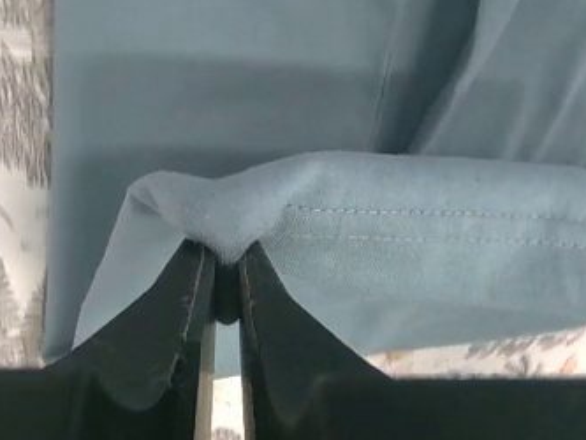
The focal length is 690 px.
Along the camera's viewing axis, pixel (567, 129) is 0.312 metres out.
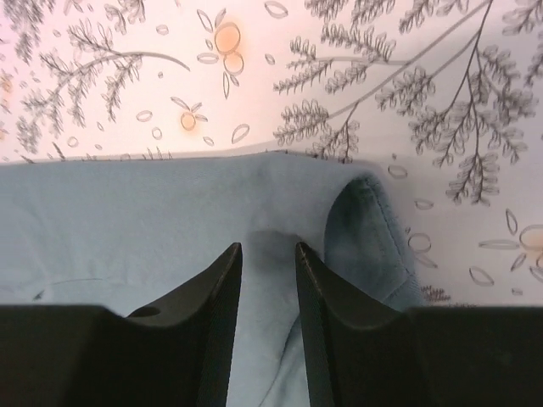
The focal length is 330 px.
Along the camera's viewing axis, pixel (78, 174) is 0.212 metres out.
